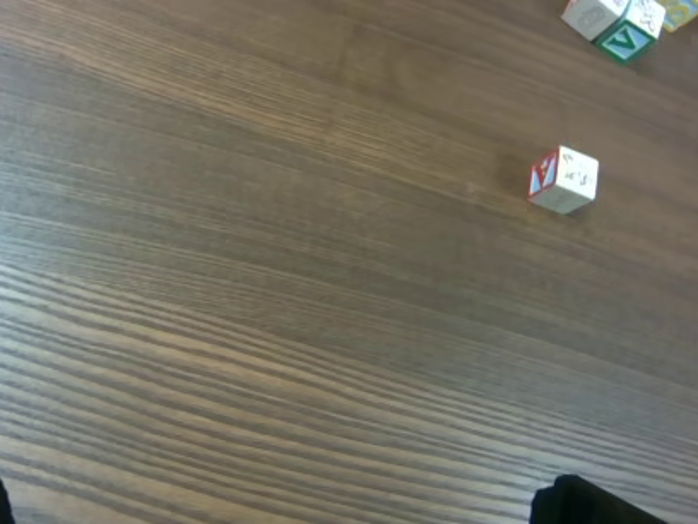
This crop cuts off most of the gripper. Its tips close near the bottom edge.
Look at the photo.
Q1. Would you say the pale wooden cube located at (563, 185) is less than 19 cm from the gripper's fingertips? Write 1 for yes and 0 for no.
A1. 0

